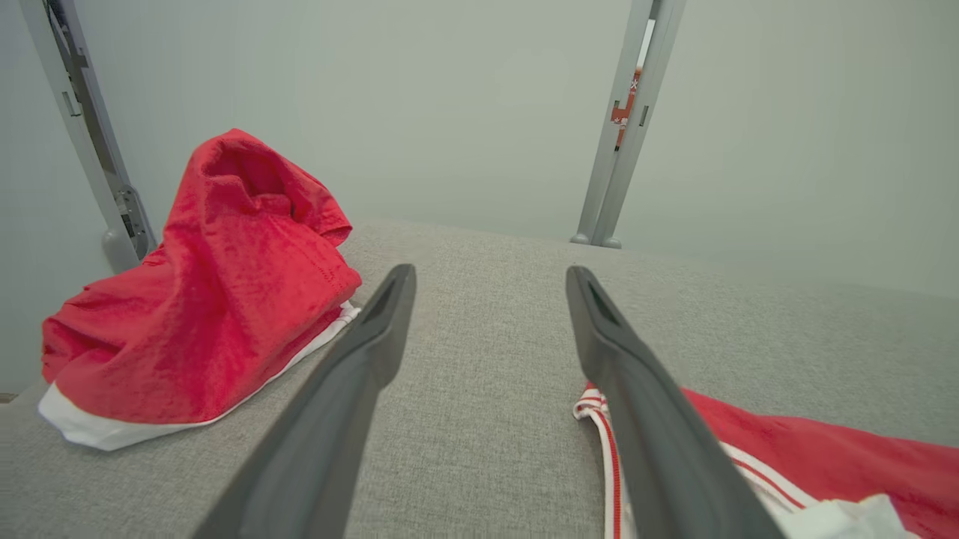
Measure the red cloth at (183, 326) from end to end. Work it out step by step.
Actual size ~ 18.7 cm
Endpoints: (105, 416), (314, 178)
Apparent size = sqrt((314 - 105)**2 + (416 - 178)**2) = 317 px
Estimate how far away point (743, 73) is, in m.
0.592
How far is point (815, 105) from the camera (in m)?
0.605
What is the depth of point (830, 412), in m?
0.237
